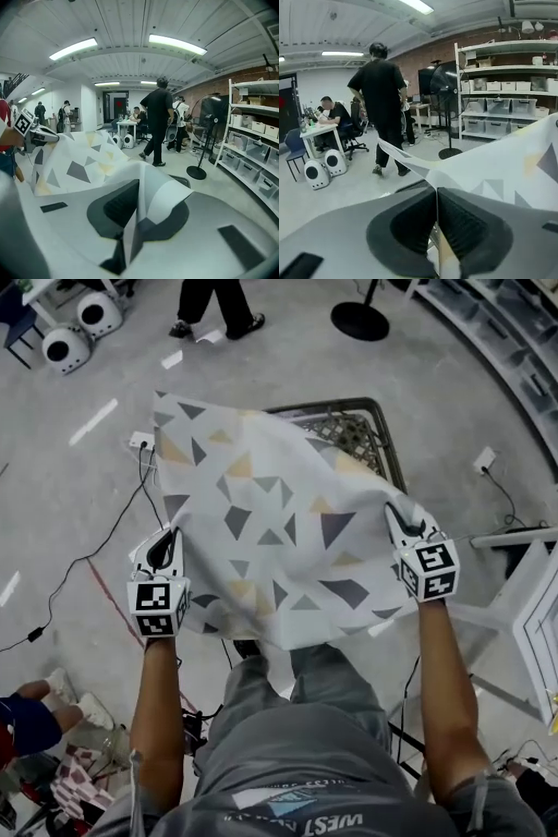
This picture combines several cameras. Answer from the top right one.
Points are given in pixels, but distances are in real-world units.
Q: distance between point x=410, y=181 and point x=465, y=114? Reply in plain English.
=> A string stretched from point x=410, y=181 to point x=465, y=114 would measure 1.62 meters.
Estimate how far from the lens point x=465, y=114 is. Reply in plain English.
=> In camera coordinates, point x=465, y=114 has a depth of 2.23 meters.
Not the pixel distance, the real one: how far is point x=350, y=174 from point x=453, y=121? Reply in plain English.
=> Point x=350, y=174 and point x=453, y=121 are 2.18 meters apart.
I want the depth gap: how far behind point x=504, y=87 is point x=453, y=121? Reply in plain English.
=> From the viewpoint, point x=453, y=121 is farther than point x=504, y=87 by approximately 0.90 meters.
